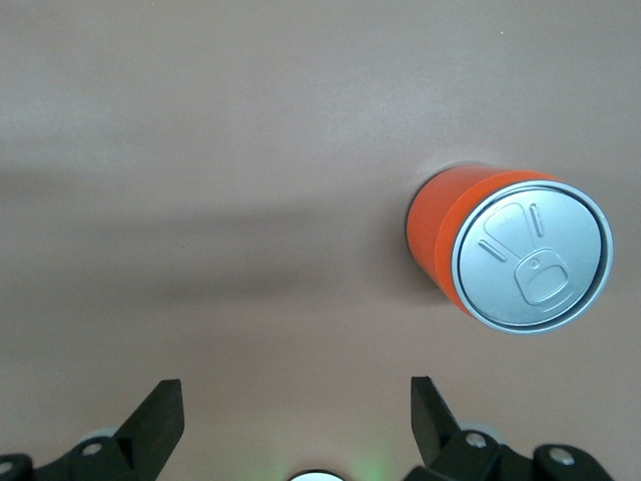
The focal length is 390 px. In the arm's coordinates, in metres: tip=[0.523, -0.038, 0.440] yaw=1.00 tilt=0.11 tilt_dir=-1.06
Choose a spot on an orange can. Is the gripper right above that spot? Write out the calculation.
Orange can: pixel (513, 243)
Going straight down, the gripper lands at: (327, 220)
Gap right in the image ≈ 0.195 m
Gap up in the image ≈ 0.007 m, ignoring height (the point only appears below the landing spot because of the viewpoint)
Image right, in the arm's axes = (cos(yaw), sin(yaw)) = (cos(1.00), sin(1.00)) = (0.540, 0.841)
Image up, in the arm's axes = (-sin(yaw), cos(yaw)) = (-0.841, 0.540)
Move = gap right * image right + gap up * image up = 0.195 * (0.540, 0.841) + 0.007 * (-0.841, 0.540) = (0.099, 0.168) m
Target = tip + move = (0.523, -0.038) + (0.099, 0.168) = (0.622, 0.130) m
Distance to move = sqrt(0.099^2 + 0.168^2) = 0.195 m
Lined up (within 0.02 m)? 0.195 >= 0.02, so no
